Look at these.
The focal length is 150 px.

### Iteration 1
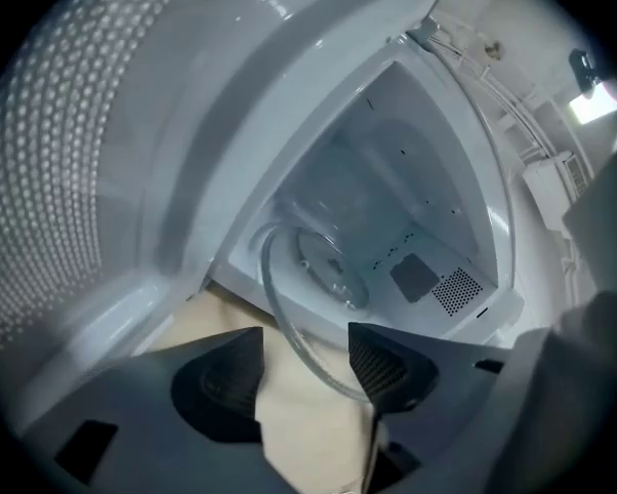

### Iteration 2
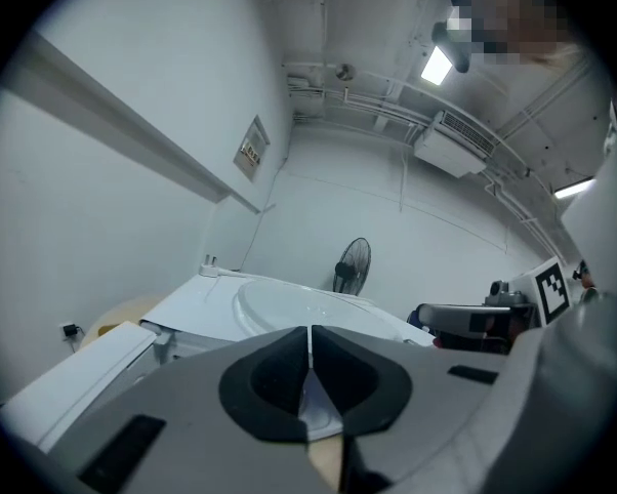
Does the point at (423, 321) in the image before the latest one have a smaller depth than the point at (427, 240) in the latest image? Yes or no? yes
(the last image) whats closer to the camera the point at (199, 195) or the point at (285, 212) the point at (199, 195)
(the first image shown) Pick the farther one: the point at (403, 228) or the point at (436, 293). the point at (403, 228)
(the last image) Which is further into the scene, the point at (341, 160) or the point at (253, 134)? the point at (341, 160)
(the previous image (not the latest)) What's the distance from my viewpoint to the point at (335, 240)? ~37.6 centimetres
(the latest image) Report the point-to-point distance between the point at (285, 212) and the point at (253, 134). ~96.7 centimetres
